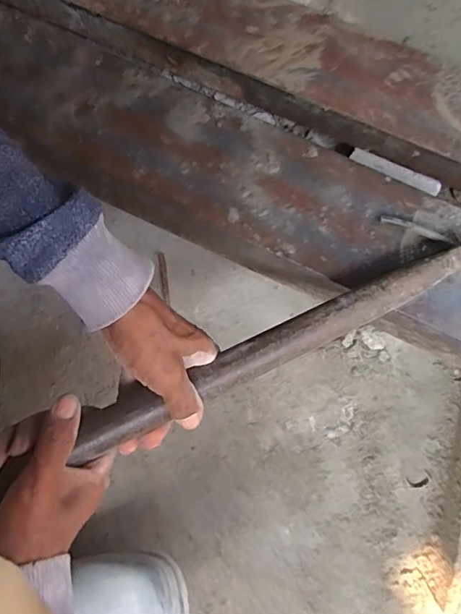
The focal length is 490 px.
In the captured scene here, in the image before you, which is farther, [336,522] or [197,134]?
[336,522]

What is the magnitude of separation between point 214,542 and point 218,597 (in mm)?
49

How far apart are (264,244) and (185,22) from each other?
0.284 meters

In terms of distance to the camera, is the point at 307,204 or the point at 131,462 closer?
the point at 307,204

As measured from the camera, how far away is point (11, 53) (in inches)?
16.83

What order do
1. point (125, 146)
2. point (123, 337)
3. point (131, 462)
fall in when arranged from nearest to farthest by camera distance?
point (123, 337) < point (125, 146) < point (131, 462)

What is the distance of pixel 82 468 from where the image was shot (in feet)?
1.199

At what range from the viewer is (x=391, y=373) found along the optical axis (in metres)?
0.606

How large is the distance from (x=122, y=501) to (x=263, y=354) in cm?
27.7

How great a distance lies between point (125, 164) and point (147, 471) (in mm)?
331

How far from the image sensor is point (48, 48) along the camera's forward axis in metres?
0.430

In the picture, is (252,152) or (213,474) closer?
(252,152)

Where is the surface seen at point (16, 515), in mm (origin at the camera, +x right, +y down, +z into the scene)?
(-137, 128, 329)

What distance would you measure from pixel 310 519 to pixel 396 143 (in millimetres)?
421

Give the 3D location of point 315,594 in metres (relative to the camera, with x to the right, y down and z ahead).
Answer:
(0.083, 0.286, 0.578)

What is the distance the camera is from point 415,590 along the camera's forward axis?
0.589 meters

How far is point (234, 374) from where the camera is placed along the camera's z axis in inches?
15.41

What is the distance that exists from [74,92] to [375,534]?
0.555 metres

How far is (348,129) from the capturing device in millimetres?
544

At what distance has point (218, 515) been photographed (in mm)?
568

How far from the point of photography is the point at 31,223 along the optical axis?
28.9 cm

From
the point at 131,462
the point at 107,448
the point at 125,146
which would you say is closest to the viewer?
the point at 107,448

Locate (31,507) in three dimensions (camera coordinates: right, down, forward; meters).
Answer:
(-0.129, 0.124, 0.333)
